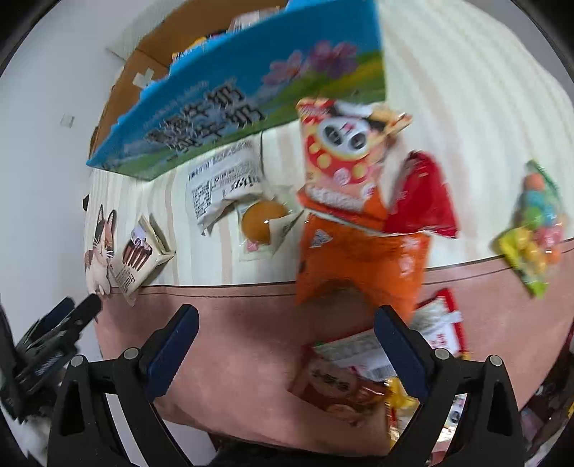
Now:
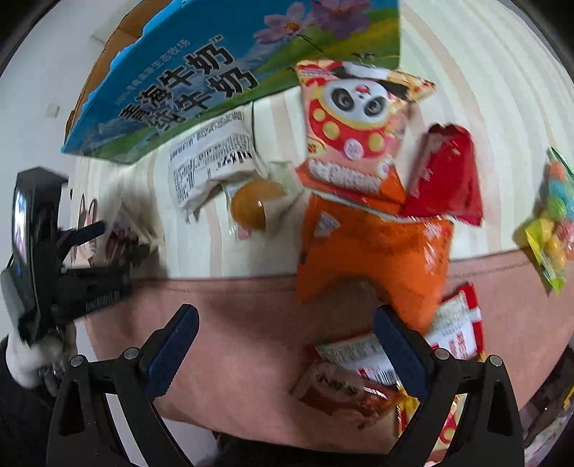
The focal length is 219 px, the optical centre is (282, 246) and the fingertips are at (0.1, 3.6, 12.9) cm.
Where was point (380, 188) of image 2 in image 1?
[363, 208]
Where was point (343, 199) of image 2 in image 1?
[334, 217]
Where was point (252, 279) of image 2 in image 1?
[256, 285]
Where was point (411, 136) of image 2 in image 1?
[393, 161]
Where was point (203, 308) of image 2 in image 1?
[211, 312]
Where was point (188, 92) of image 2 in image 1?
[206, 123]
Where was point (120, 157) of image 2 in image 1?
[140, 174]
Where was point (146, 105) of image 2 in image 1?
[169, 131]
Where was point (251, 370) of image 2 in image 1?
[251, 369]
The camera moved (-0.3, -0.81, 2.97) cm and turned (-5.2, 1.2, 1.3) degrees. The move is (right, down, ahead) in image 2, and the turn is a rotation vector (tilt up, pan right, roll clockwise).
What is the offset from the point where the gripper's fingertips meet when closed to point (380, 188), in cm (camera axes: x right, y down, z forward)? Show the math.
Same point in image 1: (363, 208)
Lens distortion: too large to triangulate
Depth ≈ 11.9 cm
Right of the camera ≈ 5.9 cm
Down from the camera ≈ -3.5 cm
From the fingertips = (right, down, depth) - fingertips = (5.9, -3.5, 11.9) - (0.1, 3.6, 12.9) = (5.8, -7.1, -1.0) cm
Between the fingers? no
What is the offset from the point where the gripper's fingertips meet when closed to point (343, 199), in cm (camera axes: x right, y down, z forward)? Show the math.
Same point in image 1: (334, 217)
Lens distortion: small
Without the rotation = (334, 217) rotated by (5.2, -1.2, -1.3) degrees = (329, 196)
Shift in x = 329 - 343 = -14 px
Pixels from centre = 329 - 282 = 47 px
Depth = (focal length * move right - pixels from centre * move ahead) / shift = (219 * (-0.3) - 47 * 2.97) / (-14) = (-65.7 - 139.59) / (-14) = -205.29 / (-14) = 14.7 cm
Right of the camera ≈ 4.3 cm
Down from the camera ≈ -3.3 cm
From the fingertips = (right, down, depth) - fingertips = (4.3, -3.3, 14.7) - (0.1, 3.6, 12.9) = (4.2, -6.9, 1.8) cm
Between the fingers? no
